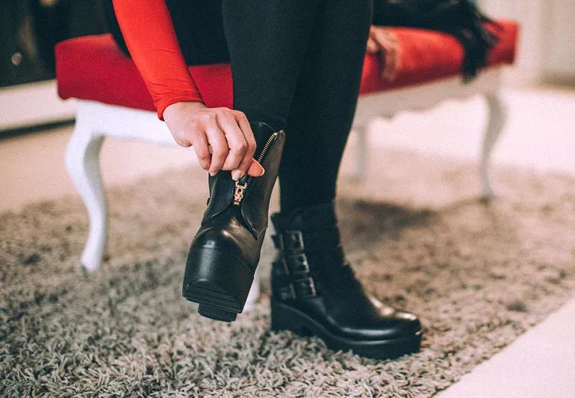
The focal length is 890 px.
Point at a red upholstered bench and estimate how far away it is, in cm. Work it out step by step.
Position in the image: (137, 119)
Edges: (78, 122), (511, 63)
Size in pixels = sqrt((511 - 78)^2 + (122 - 63)^2) = 437 px
True size ≈ 81.0 cm
Distance = focal length * true size / size in pixels = 890 * 81.0 / 437 = 165.0 cm
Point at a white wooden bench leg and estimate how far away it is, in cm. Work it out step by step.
Position in the image: (88, 189)
Edges: (79, 113), (97, 268)
Size in pixels = sqrt((97 - 79)^2 + (268 - 113)^2) = 156 px
True size ≈ 29.4 cm
Distance = focal length * true size / size in pixels = 890 * 29.4 / 156 = 167.7 cm
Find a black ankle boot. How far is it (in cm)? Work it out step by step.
Position in the image: (233, 233)
Edges: (204, 315), (269, 127)
Size in pixels = sqrt((269 - 204)^2 + (315 - 127)^2) = 199 px
True size ≈ 26.6 cm
Distance = focal length * true size / size in pixels = 890 * 26.6 / 199 = 119.0 cm
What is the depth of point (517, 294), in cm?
159.8
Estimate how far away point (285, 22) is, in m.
1.266
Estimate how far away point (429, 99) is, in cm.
188.5
